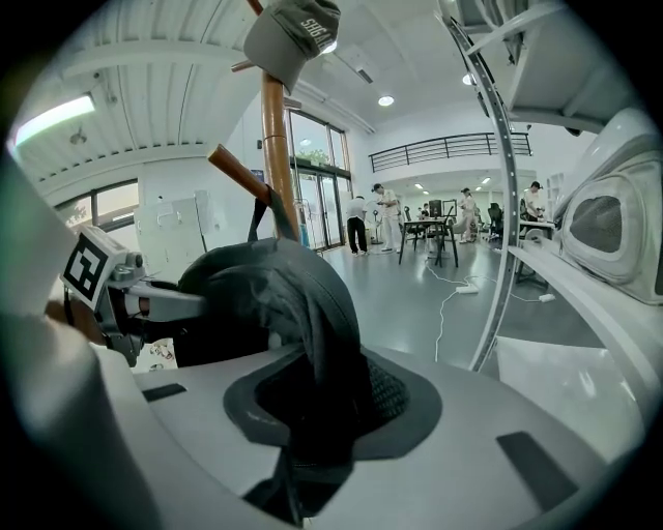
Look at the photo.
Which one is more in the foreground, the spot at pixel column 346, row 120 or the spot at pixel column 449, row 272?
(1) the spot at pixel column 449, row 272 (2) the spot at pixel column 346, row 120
1
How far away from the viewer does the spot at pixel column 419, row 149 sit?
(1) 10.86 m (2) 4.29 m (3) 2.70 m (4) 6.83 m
2
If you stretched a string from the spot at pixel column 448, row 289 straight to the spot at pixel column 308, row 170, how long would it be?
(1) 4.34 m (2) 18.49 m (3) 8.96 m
1
